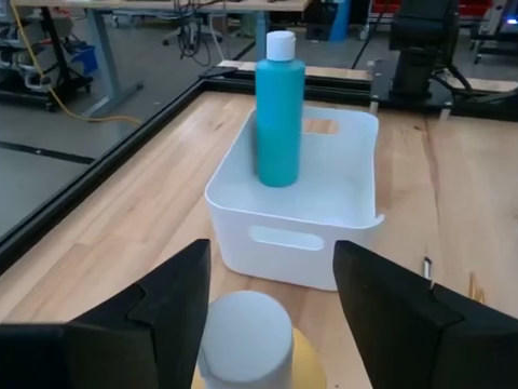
Measured in real life, the narrower of the white cap at (281, 39) and the teal bottle is the white cap.
Relative to the white cap at (281, 39), the teal bottle at (278, 69) is, in the camera's directions, 0 cm left, 3 cm down and 0 cm forward.
